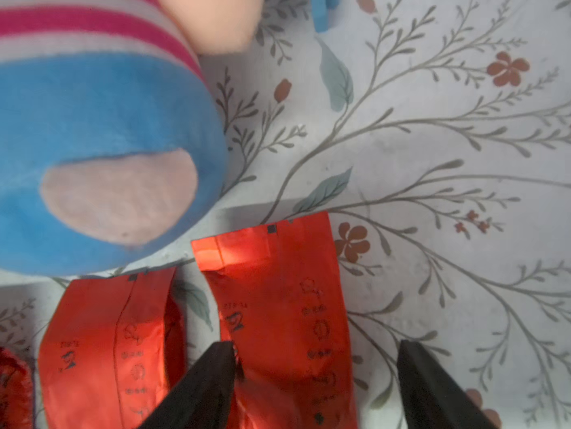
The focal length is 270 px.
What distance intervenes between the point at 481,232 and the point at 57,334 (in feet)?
0.58

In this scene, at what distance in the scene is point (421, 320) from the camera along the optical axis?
103 millimetres

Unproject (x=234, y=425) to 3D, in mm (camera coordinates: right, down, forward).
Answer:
(-15, 63, 91)

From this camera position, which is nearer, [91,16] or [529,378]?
[91,16]

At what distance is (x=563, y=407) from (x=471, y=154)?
0.09 m

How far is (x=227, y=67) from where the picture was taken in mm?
126

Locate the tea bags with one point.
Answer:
(287, 302)

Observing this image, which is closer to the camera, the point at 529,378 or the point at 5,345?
the point at 529,378

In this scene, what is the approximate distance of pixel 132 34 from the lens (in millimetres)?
71

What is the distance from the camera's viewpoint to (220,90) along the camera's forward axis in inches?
4.99

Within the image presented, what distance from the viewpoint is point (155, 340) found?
11.3 cm

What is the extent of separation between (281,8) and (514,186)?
0.12 m

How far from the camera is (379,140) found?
10.9 centimetres

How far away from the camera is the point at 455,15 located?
0.10 meters

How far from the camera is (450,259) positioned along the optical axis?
0.10 m

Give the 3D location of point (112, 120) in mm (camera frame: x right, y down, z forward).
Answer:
(-40, -20, 67)

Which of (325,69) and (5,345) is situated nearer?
(325,69)

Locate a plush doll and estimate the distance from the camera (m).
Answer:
(77, 113), 0.065 m

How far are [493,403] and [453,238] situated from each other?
0.06m
